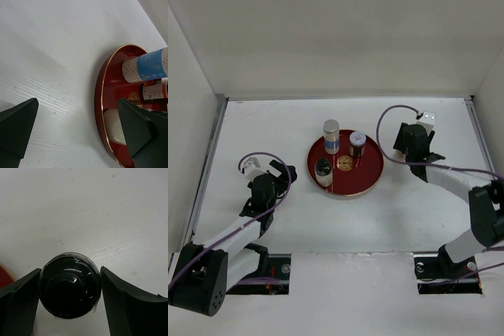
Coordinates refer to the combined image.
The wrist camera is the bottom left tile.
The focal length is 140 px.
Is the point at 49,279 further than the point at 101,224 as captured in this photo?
No

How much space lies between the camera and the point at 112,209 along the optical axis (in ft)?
0.906

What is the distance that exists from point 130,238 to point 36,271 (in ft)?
0.631

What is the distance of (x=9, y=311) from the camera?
73mm

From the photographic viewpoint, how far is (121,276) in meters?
0.246

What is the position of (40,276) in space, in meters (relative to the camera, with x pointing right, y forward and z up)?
(-0.035, 0.108, -0.020)

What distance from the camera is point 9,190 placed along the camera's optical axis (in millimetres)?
295

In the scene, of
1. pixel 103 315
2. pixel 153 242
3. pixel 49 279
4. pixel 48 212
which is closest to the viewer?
pixel 49 279

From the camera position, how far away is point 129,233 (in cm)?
26.3

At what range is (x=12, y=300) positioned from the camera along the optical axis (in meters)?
0.075

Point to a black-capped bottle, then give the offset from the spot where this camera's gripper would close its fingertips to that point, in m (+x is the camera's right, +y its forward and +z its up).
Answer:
[68, 288], offset (0.003, -0.053, -0.005)

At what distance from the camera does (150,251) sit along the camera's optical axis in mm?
254

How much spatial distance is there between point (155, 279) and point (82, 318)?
144 mm

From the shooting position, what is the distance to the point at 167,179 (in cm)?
28.7

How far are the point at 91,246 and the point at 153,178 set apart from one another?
19.2 centimetres

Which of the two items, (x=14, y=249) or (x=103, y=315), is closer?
(x=103, y=315)

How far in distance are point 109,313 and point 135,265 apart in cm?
15.7

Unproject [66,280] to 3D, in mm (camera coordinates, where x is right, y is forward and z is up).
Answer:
(-13, 96, -20)
